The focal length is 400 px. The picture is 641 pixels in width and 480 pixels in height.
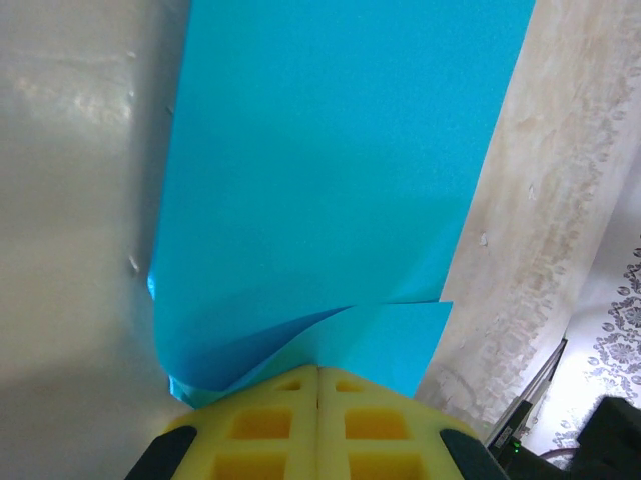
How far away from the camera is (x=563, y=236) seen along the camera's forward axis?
0.295 meters

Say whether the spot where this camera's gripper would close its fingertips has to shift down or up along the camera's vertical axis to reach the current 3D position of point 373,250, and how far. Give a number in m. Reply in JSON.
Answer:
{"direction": "up", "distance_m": 0.032}

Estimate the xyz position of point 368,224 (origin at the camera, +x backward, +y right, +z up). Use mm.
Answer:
(-95, 13, 5)

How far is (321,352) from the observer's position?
0.098 meters

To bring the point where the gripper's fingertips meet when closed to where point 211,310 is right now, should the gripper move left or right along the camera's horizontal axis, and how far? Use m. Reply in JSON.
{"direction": "left", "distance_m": 0.019}

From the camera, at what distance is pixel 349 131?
3.13 inches

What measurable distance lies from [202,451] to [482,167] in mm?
118

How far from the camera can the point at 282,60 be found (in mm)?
63

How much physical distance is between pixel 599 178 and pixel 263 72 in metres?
0.373

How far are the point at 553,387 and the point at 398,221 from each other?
0.693 m

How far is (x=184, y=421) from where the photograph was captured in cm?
6.6

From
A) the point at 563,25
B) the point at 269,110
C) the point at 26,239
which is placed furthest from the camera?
the point at 563,25

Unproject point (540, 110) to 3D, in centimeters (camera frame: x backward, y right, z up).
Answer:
(-15.7, 9.1, 5.4)

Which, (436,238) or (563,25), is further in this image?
(563,25)

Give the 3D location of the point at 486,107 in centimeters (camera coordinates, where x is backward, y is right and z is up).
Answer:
(-11.5, 5.0, 4.0)

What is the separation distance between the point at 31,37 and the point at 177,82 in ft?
0.051

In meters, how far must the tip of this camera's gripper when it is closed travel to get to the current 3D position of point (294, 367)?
0.008

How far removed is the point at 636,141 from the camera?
0.455 m

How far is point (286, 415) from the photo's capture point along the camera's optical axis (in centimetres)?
7.1

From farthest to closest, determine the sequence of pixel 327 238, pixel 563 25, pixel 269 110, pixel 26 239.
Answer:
pixel 563 25 > pixel 327 238 > pixel 269 110 > pixel 26 239

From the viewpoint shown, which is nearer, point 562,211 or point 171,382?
point 171,382

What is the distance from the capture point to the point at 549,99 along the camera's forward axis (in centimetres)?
16.1

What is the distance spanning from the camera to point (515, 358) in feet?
1.035

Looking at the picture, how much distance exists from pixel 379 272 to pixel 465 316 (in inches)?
3.40

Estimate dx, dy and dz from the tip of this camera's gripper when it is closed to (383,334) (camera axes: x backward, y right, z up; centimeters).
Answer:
(-2.4, 2.0, 0.7)

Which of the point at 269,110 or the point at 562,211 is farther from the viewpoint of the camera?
the point at 562,211

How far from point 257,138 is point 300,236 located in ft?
0.076
